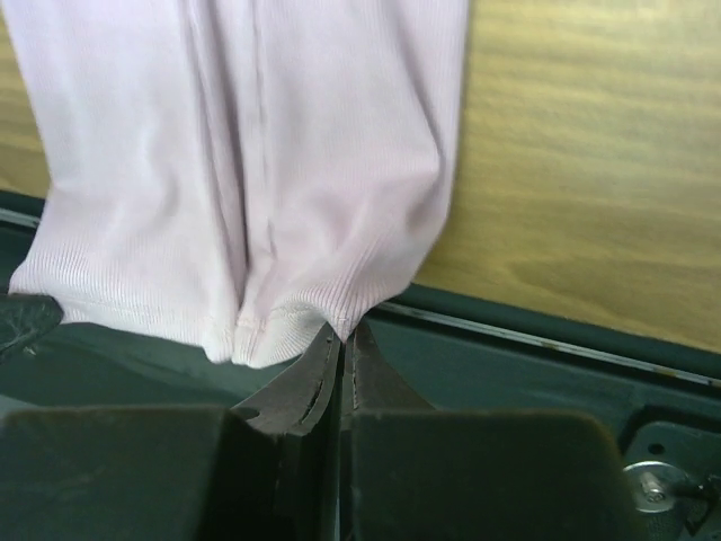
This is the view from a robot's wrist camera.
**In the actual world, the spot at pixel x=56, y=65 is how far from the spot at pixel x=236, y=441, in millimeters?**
219 mm

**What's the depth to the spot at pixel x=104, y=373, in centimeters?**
26.5 cm

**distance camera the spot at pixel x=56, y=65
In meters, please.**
0.187 m

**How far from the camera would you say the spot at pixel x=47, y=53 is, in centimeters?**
18.6 cm

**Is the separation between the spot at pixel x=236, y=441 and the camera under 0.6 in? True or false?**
false

